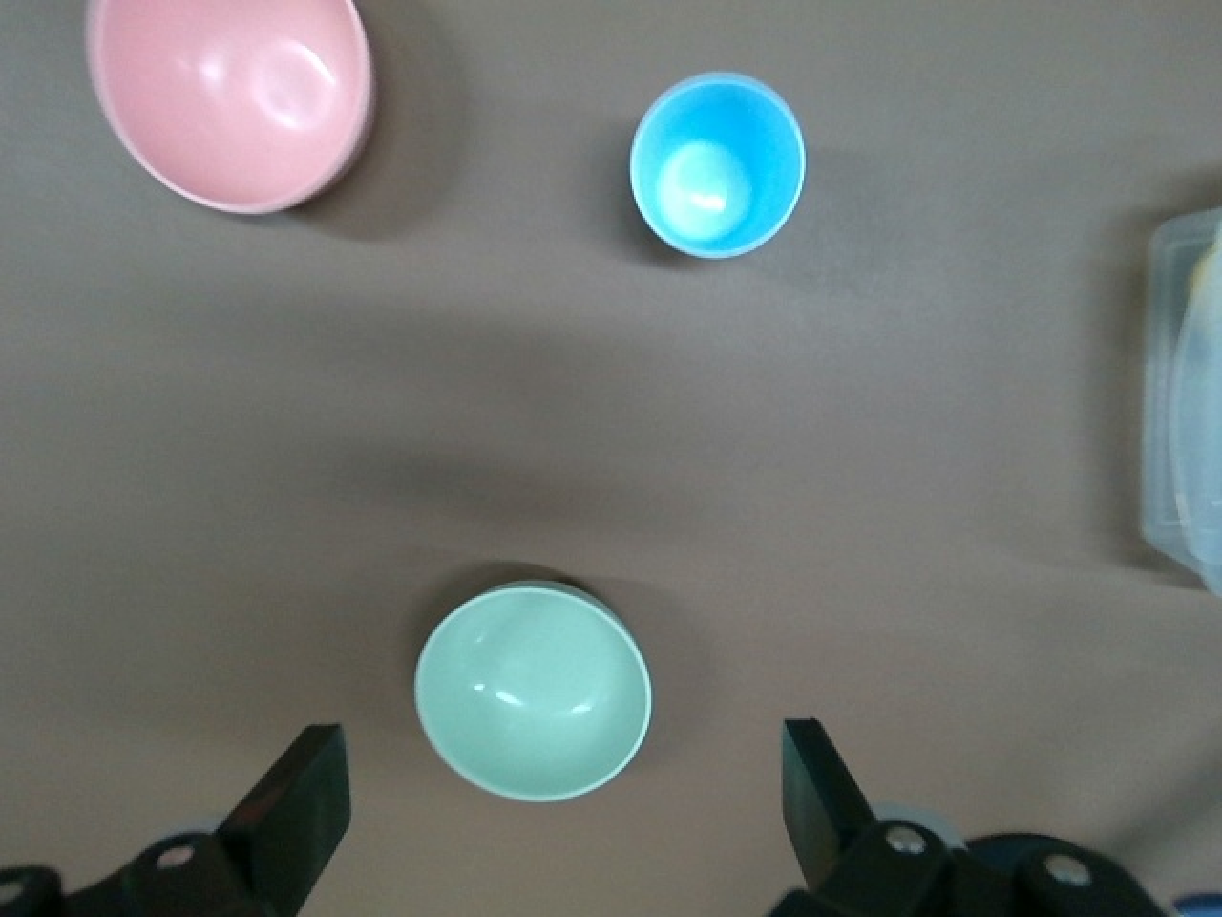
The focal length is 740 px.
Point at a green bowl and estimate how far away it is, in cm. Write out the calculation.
Pixel: (531, 677)
Opposite edges: (431, 744), (633, 643)
Size in pixels = √((633 − 431)² + (744 − 643)²) = 226 px
True size ≈ 13.1 cm
Distance from the camera = focal length × true size / size in pixels = 740 × 13.1 / 226 = 42.9 cm
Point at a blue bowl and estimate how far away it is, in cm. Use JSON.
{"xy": [718, 153], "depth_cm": 38.7}
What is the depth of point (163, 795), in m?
0.504
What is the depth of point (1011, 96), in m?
0.382
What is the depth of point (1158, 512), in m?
0.407
